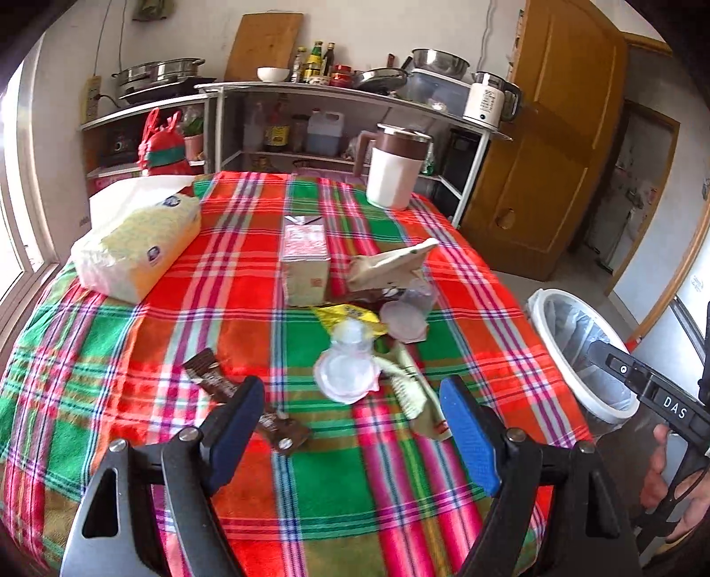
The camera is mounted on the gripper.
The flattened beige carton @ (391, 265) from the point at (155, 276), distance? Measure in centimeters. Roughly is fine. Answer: around 22 cm
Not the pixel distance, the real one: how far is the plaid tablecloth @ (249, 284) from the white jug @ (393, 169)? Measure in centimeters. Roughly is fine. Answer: around 28 cm
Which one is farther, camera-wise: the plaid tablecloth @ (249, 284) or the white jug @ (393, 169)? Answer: the white jug
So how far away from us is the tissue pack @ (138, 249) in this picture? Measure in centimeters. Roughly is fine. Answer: around 18 cm
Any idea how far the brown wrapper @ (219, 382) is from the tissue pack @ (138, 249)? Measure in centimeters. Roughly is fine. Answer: around 15 cm
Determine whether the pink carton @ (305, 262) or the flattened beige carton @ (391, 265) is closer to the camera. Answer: the pink carton
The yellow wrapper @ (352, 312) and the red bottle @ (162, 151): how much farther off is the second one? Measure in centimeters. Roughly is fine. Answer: around 4 cm
